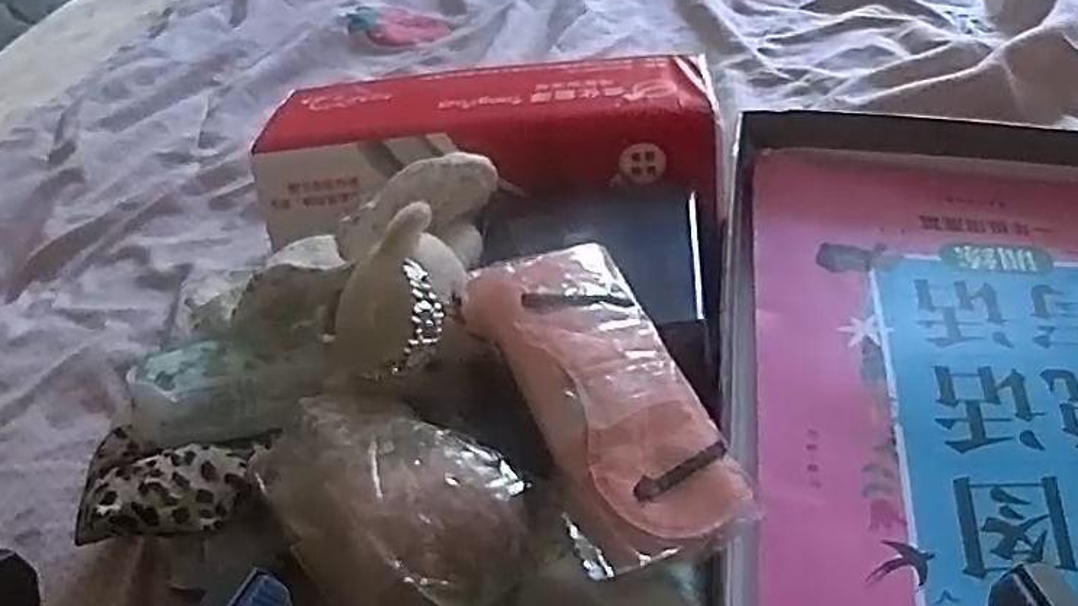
Query: If the cream plush toy tows the pink book behind it, which way is the pair heading in the image, right or left?
Result: left
Query: If the leopard-print scrunchie is handed over to where the pink pouch sits, which way does it travel in the image, right or left?
Result: right
Query: Which of the pink book or the cream plush toy survives longer if the picture is cropped upward from its bottom?
Result: the cream plush toy
Query: If we keep only the pixel columns to the right of the pink book's center, is the pink pouch's center kept?
Result: no
Query: If the arm must grab whichever item is horizontally nearer the right edge of the image, which does it take, the leopard-print scrunchie or the cream plush toy?
Result: the cream plush toy
Query: If pixel rows were numbered from the bottom of the photo upward, which of the cream plush toy or the pink pouch would sit on a lower-numbered row?
Result: the pink pouch
